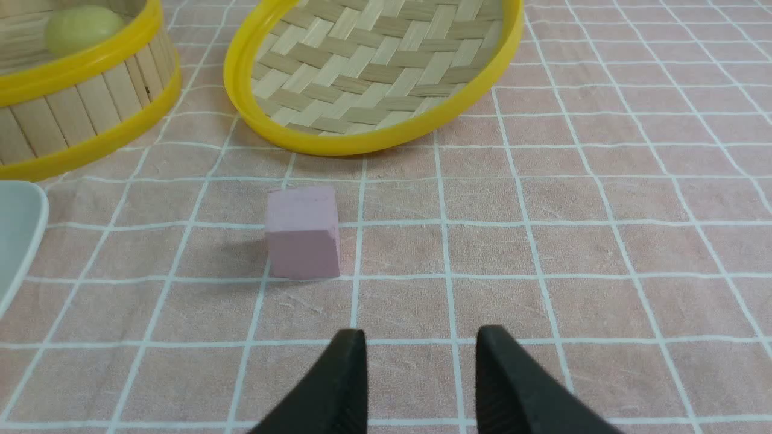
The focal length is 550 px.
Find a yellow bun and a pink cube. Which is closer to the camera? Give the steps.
Yellow bun: at (81, 27), depth: about 38.6 cm
Pink cube: at (301, 231), depth: about 26.3 cm
Compare the depths: 26.3 < 38.6
Answer: pink cube
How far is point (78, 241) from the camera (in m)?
0.309
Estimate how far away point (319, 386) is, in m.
0.089
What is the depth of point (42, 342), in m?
0.260
